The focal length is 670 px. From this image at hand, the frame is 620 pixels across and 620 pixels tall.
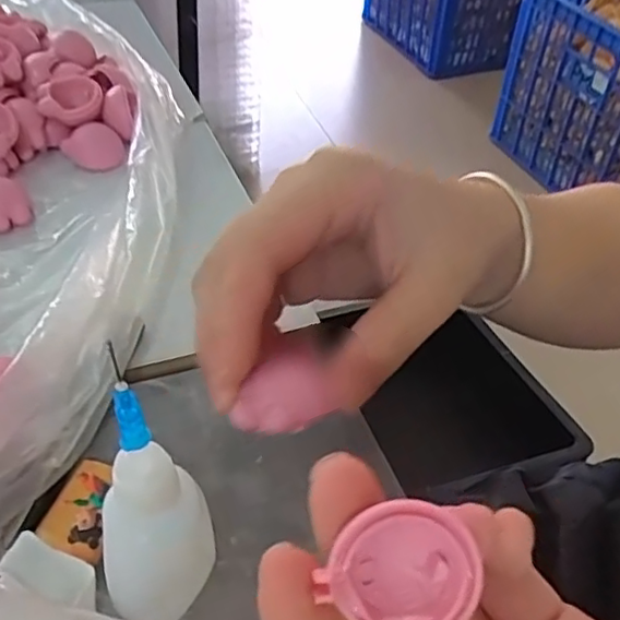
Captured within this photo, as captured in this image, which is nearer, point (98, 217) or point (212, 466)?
point (212, 466)

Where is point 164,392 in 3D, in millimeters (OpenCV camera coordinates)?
(-58, 33, 259)

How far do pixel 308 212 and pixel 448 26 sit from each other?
2471 millimetres

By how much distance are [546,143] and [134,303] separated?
6.060ft

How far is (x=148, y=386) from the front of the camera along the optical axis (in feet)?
0.85

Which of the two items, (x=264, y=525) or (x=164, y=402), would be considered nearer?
(x=264, y=525)

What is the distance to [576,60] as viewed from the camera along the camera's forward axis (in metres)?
1.76

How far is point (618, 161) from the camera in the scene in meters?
1.72

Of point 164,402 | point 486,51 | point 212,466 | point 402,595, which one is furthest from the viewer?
point 486,51

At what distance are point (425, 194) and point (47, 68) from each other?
261 millimetres

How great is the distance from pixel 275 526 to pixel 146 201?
17.0 centimetres

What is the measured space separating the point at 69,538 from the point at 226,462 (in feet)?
0.20

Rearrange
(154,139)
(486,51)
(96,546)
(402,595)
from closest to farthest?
1. (402,595)
2. (96,546)
3. (154,139)
4. (486,51)

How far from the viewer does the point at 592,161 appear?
1.78 metres

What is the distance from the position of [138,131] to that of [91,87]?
0.144 ft

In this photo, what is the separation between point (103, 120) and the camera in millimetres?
375

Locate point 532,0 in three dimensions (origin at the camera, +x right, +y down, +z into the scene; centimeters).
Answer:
(59.2, -81.7, 195.0)

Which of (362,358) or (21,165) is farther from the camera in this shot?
(21,165)

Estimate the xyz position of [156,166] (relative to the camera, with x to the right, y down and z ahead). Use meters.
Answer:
(-0.077, -0.070, 0.342)

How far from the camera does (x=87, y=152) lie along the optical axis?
0.37 metres

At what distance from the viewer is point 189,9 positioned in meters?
1.47

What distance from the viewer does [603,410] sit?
3.055 feet

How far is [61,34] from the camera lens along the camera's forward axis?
41.9cm
